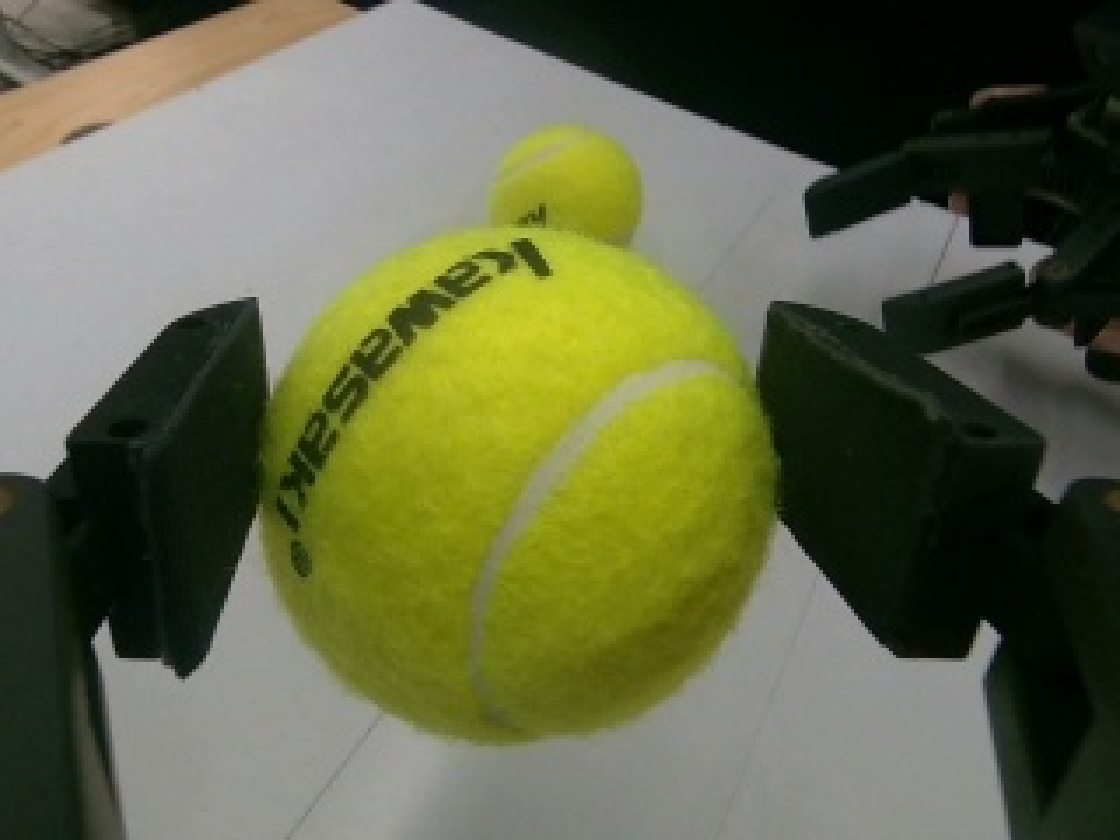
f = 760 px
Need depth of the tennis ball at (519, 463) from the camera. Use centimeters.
6.5
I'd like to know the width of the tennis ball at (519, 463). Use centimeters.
5.2
